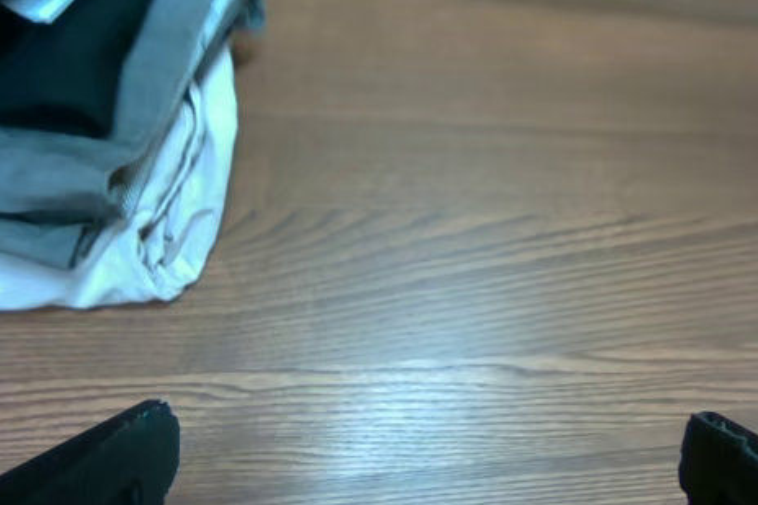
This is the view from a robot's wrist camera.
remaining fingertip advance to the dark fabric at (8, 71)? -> approximately 0.215 metres
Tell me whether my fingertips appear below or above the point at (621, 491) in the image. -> above
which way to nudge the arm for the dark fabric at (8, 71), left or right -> left
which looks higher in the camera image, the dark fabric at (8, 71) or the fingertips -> the dark fabric at (8, 71)
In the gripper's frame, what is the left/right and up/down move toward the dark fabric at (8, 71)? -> left: 0.222 metres, then up: 0.032 metres
